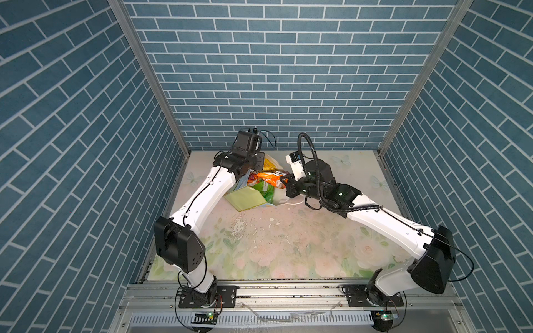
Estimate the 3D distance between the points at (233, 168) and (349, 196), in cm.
32.2
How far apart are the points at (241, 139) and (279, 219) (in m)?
0.49
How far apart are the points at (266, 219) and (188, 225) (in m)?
0.55
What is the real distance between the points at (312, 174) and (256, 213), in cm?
49.3
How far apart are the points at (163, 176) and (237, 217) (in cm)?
43.5
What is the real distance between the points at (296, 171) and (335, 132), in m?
0.61
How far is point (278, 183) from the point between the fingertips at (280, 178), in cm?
2.1
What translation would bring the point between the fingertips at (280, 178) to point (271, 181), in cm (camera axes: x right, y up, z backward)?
-3.4, -1.1, 0.4
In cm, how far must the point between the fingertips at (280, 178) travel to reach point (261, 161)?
9.6
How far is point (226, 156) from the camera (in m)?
0.58
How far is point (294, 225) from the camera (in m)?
0.94
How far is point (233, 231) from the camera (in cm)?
91.7
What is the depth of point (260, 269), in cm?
82.0
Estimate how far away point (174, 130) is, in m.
1.14
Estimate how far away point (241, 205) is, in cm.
93.3
